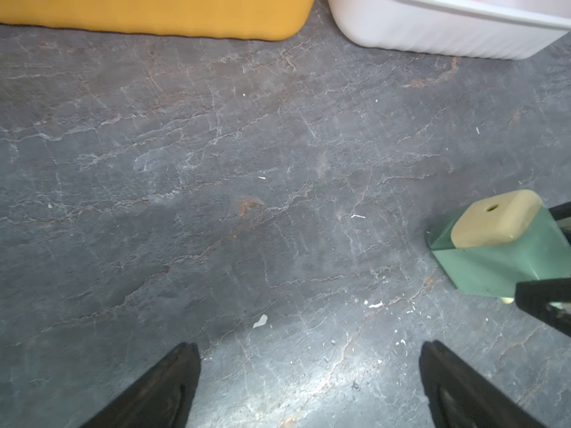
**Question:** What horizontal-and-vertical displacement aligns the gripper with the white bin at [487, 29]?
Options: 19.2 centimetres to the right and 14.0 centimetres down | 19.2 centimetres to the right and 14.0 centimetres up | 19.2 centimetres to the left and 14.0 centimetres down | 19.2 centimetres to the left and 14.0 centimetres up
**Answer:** 19.2 centimetres to the right and 14.0 centimetres up

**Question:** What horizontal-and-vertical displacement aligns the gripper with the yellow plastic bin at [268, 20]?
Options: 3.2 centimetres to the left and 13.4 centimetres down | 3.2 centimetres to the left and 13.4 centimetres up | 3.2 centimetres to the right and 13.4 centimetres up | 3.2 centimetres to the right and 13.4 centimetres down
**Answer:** 3.2 centimetres to the left and 13.4 centimetres up

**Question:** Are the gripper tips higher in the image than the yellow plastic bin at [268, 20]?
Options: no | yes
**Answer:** no

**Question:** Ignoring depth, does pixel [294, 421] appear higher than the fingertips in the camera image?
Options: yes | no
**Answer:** no

